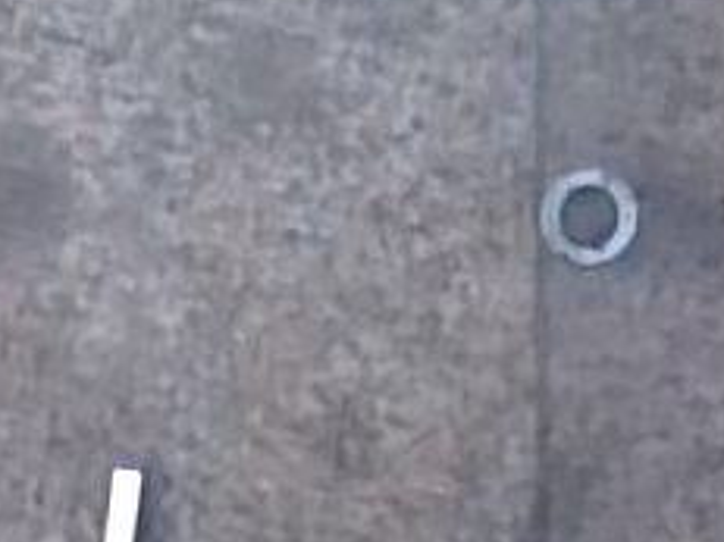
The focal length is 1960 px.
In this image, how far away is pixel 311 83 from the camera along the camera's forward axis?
1.402 feet

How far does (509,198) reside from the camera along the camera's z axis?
0.418 metres

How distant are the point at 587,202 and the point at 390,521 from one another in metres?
0.080

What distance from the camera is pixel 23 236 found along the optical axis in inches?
17.26

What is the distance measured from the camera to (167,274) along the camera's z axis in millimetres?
430

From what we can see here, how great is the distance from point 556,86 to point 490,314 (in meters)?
0.051

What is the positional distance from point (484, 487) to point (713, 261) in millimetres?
68

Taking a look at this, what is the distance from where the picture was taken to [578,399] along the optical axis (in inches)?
16.24

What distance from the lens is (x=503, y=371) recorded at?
416 millimetres

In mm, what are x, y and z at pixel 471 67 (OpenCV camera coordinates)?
(23, -44, 421)

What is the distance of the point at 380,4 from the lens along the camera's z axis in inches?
16.72

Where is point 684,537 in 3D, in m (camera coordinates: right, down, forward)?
(0.067, 0.056, 0.406)

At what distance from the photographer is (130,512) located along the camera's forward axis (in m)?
0.426

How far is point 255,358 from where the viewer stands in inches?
16.76

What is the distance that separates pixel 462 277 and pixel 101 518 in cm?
9.3

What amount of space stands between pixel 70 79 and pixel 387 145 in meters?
0.072

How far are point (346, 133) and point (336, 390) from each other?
5.5 centimetres

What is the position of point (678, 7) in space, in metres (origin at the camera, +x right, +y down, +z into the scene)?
(0.067, -0.056, 0.413)
